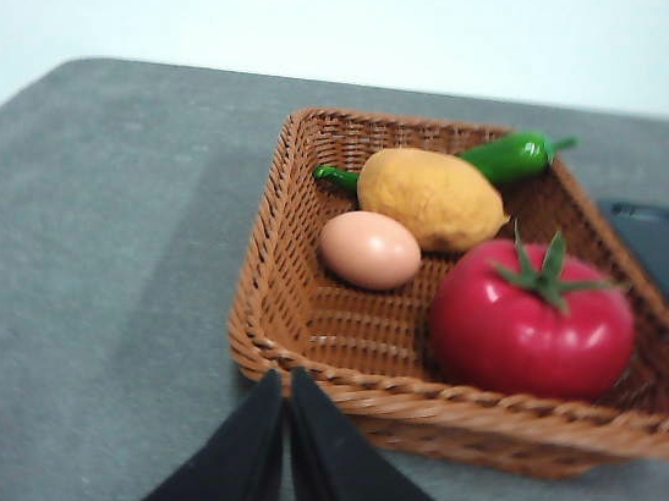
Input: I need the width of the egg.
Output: 58mm
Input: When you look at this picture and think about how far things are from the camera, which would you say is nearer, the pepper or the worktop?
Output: the worktop
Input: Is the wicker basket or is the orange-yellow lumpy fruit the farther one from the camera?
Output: the orange-yellow lumpy fruit
